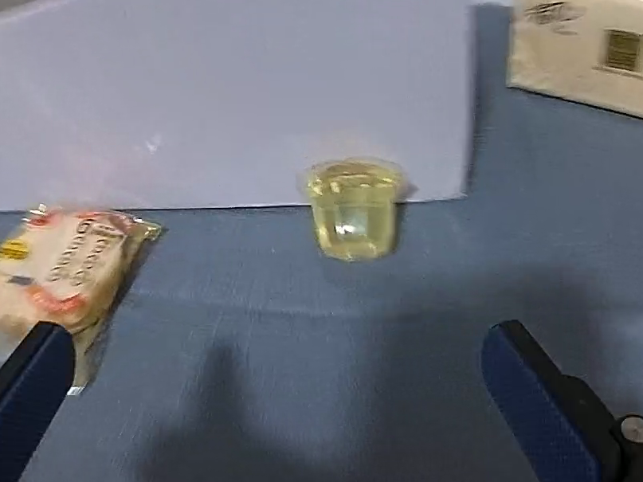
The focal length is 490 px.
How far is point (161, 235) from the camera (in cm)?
23.6
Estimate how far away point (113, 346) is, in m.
0.192
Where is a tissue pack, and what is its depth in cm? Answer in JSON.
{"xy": [621, 42], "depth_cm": 20.4}
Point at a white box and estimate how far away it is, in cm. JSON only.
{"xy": [203, 81], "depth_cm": 18.8}
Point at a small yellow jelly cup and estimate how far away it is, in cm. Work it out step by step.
Location: (355, 218)
Edge pixels: (355, 160), (355, 260)
Apparent span = 260 - 160 = 100 px
Real span ≈ 4.1 cm
Distance = focal length × real span / apparent span = 490 × 4.1 / 100 = 20.1 cm
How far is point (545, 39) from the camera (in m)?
0.231
